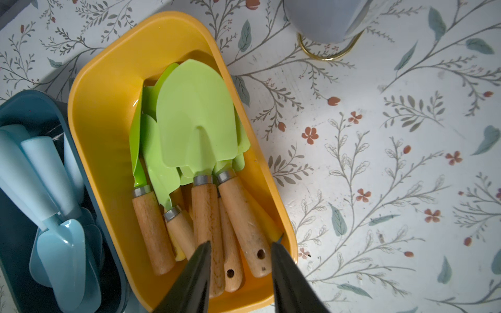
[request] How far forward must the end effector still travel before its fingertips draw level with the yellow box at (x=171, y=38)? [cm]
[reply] 13.1
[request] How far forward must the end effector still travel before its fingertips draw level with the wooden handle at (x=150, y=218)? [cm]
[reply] 6.8
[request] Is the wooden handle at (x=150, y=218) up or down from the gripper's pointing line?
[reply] down
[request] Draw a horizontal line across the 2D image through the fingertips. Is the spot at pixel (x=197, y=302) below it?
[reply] yes
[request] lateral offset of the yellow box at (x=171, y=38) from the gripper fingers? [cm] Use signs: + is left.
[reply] 6.9
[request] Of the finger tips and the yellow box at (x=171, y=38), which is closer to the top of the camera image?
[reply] the yellow box at (x=171, y=38)
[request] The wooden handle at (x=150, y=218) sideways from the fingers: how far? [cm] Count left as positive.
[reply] 9.5
